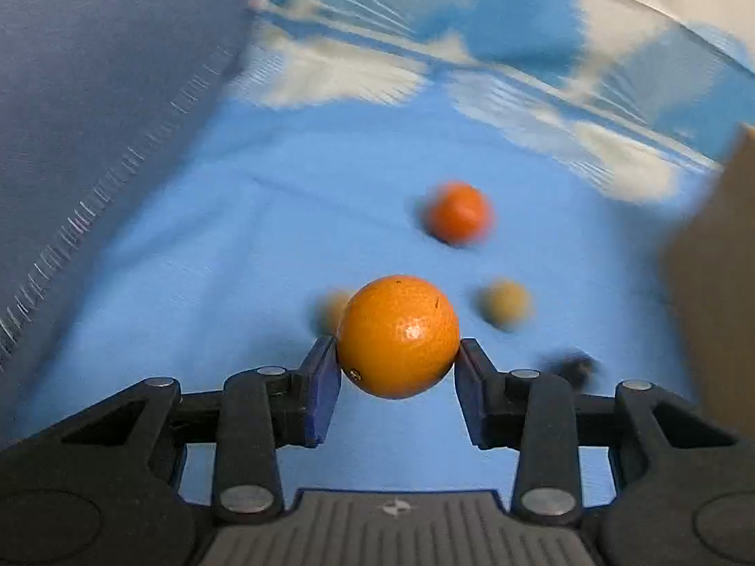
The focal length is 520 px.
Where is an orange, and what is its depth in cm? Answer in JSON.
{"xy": [398, 336], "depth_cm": 13.4}
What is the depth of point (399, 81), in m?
0.49
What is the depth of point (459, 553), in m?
0.05
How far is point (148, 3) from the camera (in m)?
0.22
